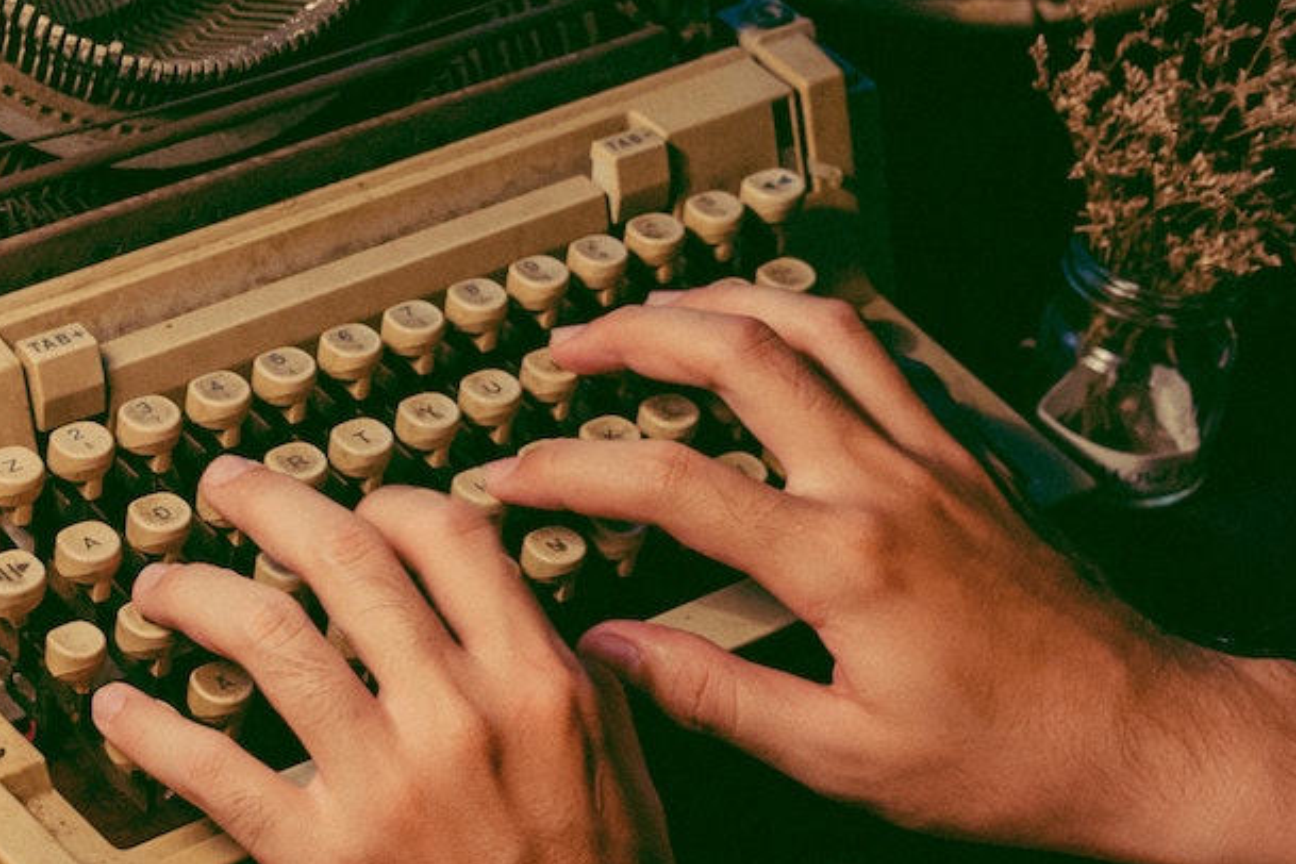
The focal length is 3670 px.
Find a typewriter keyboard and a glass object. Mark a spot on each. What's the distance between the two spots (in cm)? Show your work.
Typewriter keyboard: at (343, 447), depth ≈ 98.3 cm
Glass object: at (1133, 379), depth ≈ 108.1 cm
Difference in the image plane ≈ 23.9 cm
Depth difference = 108.1 - 98.3 = 9.8 cm
Straight-line distance = sqrt(difference in the image plane^2 + depth difference^2) = sqrt(23.9^2 + 9.8^2) = 25.8 cm
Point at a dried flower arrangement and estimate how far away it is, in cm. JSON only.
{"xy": [1216, 141], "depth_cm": 113.1}
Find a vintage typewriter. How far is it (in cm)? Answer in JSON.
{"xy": [81, 96], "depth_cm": 104.0}
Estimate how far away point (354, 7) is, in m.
1.081
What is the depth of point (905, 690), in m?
0.919
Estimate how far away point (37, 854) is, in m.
0.912
